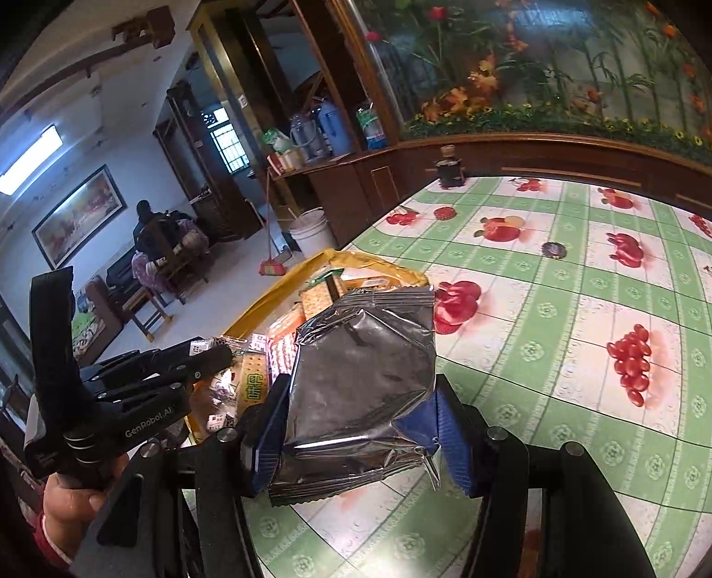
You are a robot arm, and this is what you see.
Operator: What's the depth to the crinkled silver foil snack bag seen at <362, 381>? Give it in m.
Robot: I'd estimate 0.104 m.
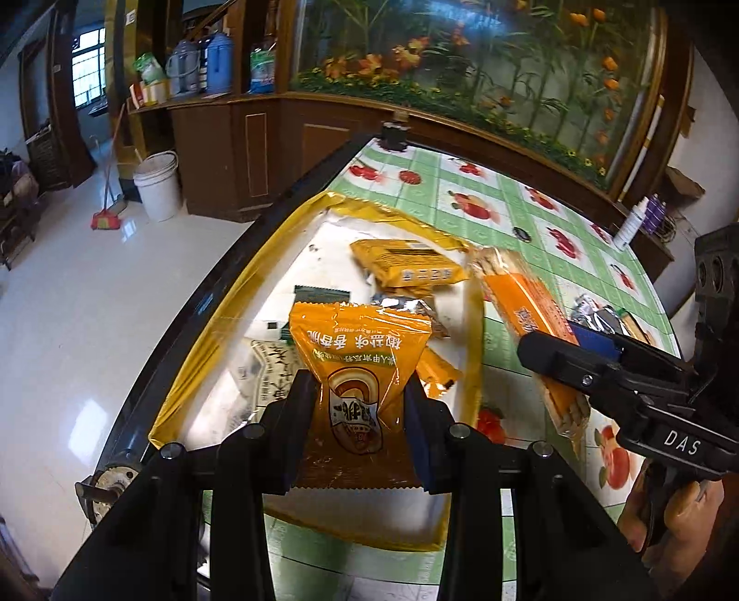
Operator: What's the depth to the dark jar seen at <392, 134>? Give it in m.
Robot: I'd estimate 0.540 m.
